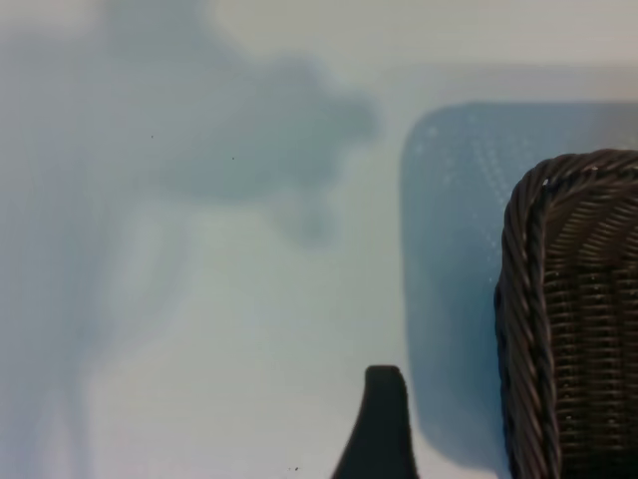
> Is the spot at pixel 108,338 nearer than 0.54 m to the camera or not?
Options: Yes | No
Yes
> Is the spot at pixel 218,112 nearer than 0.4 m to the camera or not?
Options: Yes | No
Yes
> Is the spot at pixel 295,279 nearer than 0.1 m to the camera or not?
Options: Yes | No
No
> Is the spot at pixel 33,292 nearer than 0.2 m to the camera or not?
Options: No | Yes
No
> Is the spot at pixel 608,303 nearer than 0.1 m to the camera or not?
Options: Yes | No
No
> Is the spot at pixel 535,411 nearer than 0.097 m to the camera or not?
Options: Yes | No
No
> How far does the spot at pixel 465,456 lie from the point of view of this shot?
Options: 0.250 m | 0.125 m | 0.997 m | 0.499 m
0.250 m
